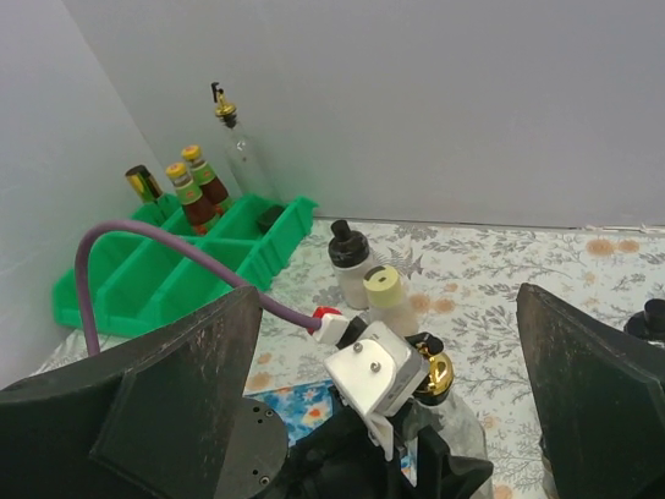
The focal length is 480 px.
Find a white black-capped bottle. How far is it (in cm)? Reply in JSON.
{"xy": [351, 257], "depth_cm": 67.5}
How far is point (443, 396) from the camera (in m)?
0.31
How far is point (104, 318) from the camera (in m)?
0.78
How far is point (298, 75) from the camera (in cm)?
77.8
